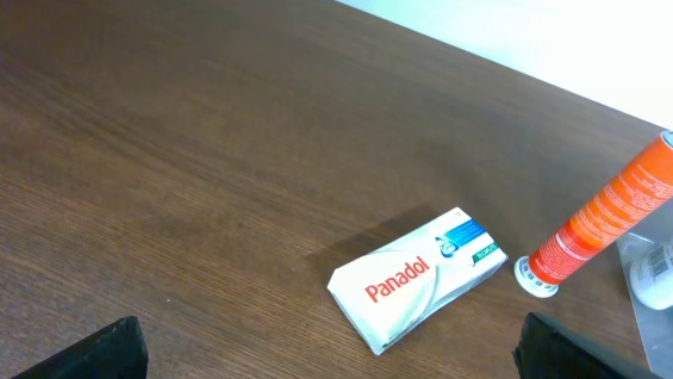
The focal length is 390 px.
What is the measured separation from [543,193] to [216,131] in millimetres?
313

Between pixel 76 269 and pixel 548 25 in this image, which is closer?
pixel 76 269

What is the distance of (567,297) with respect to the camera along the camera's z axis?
293 millimetres

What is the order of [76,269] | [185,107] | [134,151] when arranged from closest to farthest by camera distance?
[76,269]
[134,151]
[185,107]

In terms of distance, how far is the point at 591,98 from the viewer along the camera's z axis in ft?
1.839

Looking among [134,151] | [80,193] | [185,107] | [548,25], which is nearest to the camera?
[80,193]

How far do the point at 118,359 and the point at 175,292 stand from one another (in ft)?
0.499

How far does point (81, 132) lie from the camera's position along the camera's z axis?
29.0 centimetres

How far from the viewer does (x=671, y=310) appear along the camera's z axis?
30.2 cm

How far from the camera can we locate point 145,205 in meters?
0.261

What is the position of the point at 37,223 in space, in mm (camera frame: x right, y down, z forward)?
(-183, 21, 233)

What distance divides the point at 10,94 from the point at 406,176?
1.070 feet

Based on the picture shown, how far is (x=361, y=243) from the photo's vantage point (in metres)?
0.283

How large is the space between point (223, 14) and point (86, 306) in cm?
37.8

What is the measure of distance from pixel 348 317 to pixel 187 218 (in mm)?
127

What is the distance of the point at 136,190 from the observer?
0.877 feet

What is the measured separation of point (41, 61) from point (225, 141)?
18.0 cm

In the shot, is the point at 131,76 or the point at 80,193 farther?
the point at 131,76

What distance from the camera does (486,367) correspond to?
23.9 cm

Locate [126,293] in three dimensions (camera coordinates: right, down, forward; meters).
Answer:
(-0.120, 0.060, 0.218)

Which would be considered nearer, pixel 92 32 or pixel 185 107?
pixel 185 107

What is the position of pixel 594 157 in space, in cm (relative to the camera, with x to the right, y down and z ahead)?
(30.1, -3.7, 44.8)

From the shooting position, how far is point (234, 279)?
0.786 ft
